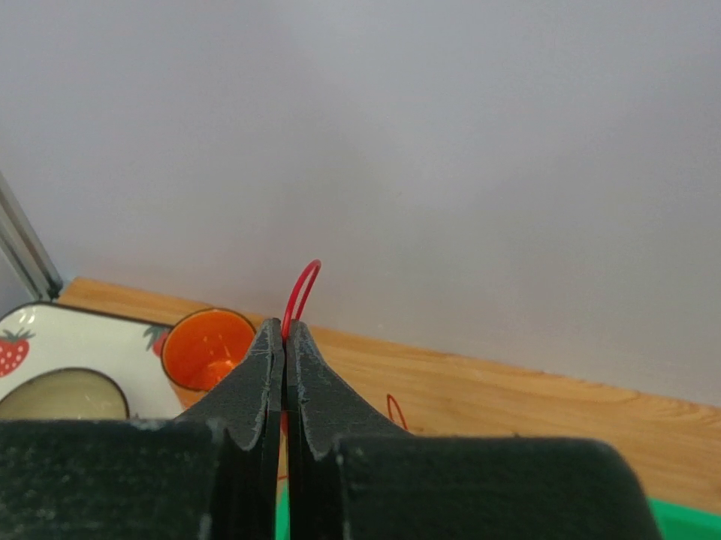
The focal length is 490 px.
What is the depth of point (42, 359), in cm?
53.5
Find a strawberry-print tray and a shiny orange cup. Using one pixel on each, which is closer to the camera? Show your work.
Strawberry-print tray: pixel (26, 343), depth ≈ 55.0 cm
Shiny orange cup: pixel (209, 346), depth ≈ 48.2 cm
Compare the depths: 48.2 < 55.0
Answer: shiny orange cup
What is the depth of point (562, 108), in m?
0.308
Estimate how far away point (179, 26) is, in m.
0.347
